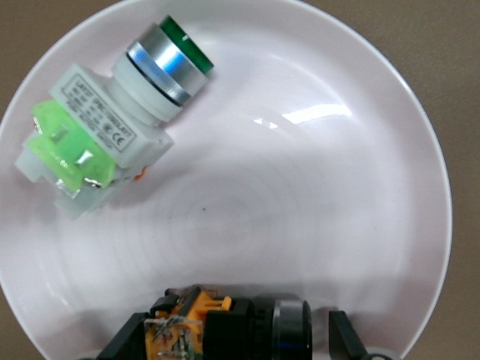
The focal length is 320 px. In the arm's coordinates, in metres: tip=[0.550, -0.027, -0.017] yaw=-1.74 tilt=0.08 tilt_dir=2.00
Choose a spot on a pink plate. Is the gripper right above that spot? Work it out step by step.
Pink plate: pixel (384, 209)
Spot straight below the gripper: (239, 319)
Error right in the picture ~ 0.066 m
Error up in the picture ~ 0.059 m
Picture right, in the arm's axes = (cos(yaw), sin(yaw)) = (cos(-1.74), sin(-1.74)) = (-0.168, -0.986)
Picture up, in the arm's axes = (-sin(yaw), cos(yaw)) = (0.986, -0.168)
Move = error right * picture right + error up * picture up = 0.066 * (-0.168, -0.986) + 0.059 * (0.986, -0.168) = (0.047, -0.075) m
Target = tip + move = (0.550, -0.027) + (0.047, -0.075) = (0.597, -0.102) m
Length of the move = sqrt(0.047**2 + (-0.075)**2) = 0.089 m
Lined up (within 0.02 m)? 0.089 >= 0.02, so no
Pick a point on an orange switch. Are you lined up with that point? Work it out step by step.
Orange switch: pixel (229, 347)
Spot straight below the gripper: (239, 319)
Error right in the picture ~ 0.001 m
Error up in the picture ~ 0.009 m (measured parallel to the ground, though from here the point appears below the landing spot)
Picture right, in the arm's axes = (cos(yaw), sin(yaw)) = (cos(-1.74), sin(-1.74)) = (-0.168, -0.986)
Picture up, in the arm's axes = (-sin(yaw), cos(yaw)) = (0.986, -0.168)
Move = error right * picture right + error up * picture up = 0.001 * (-0.168, -0.986) + 0.009 * (0.986, -0.168) = (0.009, -0.002) m
Target = tip + move = (0.550, -0.027) + (0.009, -0.002) = (0.559, -0.029) m
Length of the move = sqrt(0.009**2 + (-0.002)**2) = 0.009 m
Lined up (within 0.02 m)? 0.009 < 0.02, so yes
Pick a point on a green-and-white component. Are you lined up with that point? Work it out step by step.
Green-and-white component: pixel (108, 134)
Spot straight below the gripper: (239, 319)
Error right in the picture ~ -0.038 m
Error up in the picture ~ 0.091 m
Picture right, in the arm's axes = (cos(yaw), sin(yaw)) = (cos(-1.74), sin(-1.74)) = (-0.168, -0.986)
Picture up, in the arm's axes = (-sin(yaw), cos(yaw)) = (0.986, -0.168)
Move = error right * picture right + error up * picture up = -0.038 * (-0.168, -0.986) + 0.091 * (0.986, -0.168) = (0.096, 0.022) m
Target = tip + move = (0.550, -0.027) + (0.096, 0.022) = (0.646, -0.005) m
Length of the move = sqrt(0.096**2 + 0.022**2) = 0.098 m
Lined up (within 0.02 m)? 0.098 >= 0.02, so no
